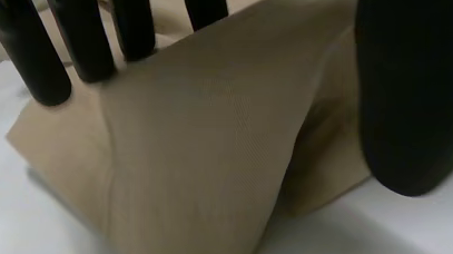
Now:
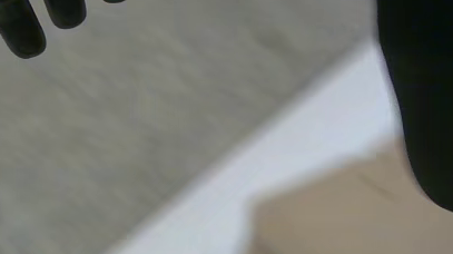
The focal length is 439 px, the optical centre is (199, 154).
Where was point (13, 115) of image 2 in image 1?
out of view
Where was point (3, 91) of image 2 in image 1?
out of view
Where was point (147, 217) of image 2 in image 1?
out of view
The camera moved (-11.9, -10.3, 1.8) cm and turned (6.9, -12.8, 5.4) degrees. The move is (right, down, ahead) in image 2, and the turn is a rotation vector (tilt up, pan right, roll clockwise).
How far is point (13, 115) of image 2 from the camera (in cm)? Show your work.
Same point in image 1: out of view, so can't triangulate
Estimated depth: about 59.6 cm
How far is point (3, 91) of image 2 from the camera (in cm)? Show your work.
Same point in image 1: out of view, so can't triangulate
Estimated depth: about 58.6 cm
